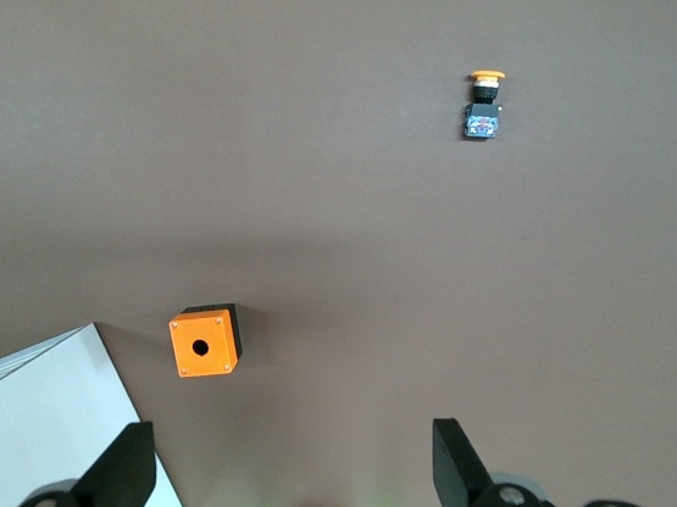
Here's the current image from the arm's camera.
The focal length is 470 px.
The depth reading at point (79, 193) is 25.2 inches.
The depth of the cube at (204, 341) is 24.3 inches.
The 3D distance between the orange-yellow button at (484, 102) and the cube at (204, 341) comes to 18.3 inches.
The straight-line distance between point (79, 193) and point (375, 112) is 16.4 inches.
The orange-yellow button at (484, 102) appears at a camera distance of 22.6 inches.
